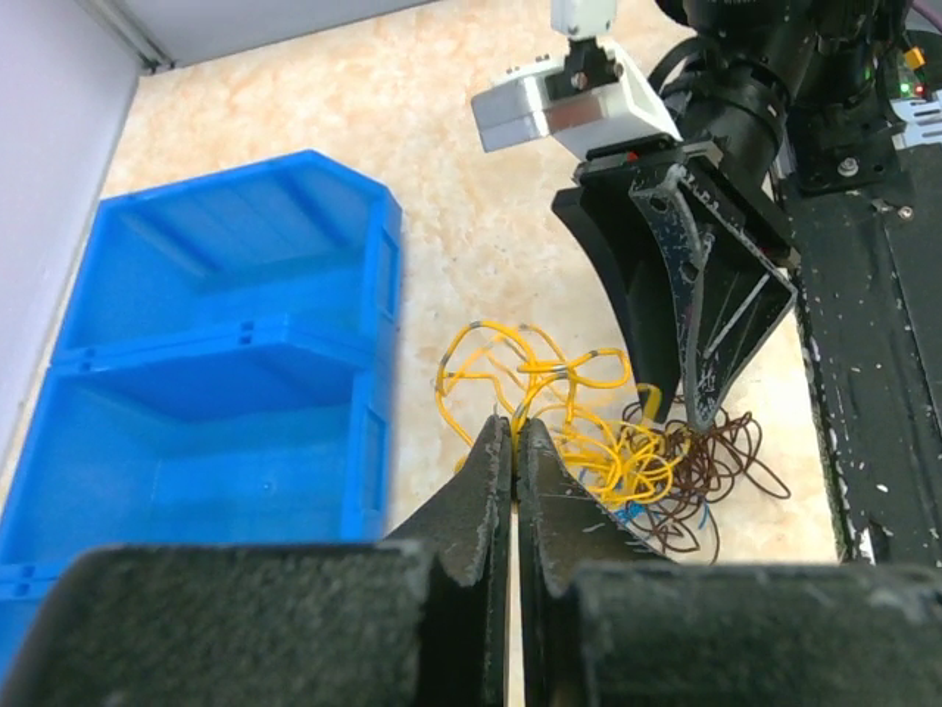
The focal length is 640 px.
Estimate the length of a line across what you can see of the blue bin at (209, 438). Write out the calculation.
True size ≈ 26.3 cm
Edge pixels: (38, 399), (385, 508)
Size in the image = √((385 − 38)² + (508 − 399)²) = 364 px
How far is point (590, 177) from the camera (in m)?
0.283
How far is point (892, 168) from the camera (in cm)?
45.7
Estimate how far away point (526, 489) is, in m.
0.100
